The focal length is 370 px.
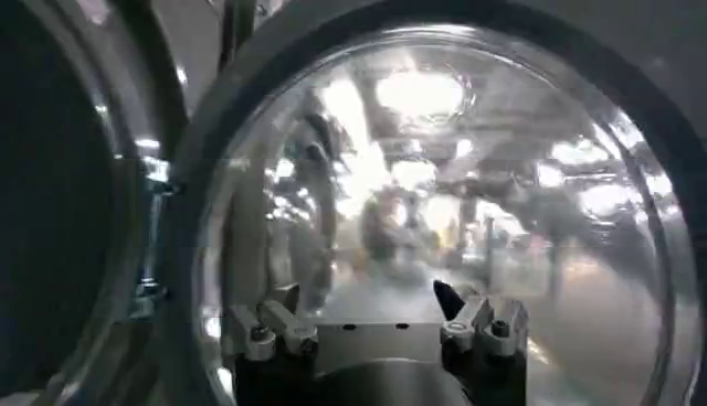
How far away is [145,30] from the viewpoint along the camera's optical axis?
0.360 meters

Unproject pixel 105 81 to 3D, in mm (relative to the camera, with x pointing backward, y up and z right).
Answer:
(-331, 116, -228)

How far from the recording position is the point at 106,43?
33.2 centimetres

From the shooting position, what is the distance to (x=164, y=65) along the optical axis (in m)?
0.386

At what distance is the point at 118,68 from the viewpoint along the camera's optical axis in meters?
0.343

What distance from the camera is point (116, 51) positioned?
341mm

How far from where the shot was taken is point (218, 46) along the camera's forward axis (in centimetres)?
49.6

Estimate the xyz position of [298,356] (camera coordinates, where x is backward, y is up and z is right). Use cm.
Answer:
(-13.6, -5.6, -2.1)

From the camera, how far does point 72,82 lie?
1.013 feet

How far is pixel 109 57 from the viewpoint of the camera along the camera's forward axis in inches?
13.17

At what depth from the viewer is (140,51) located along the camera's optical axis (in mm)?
361
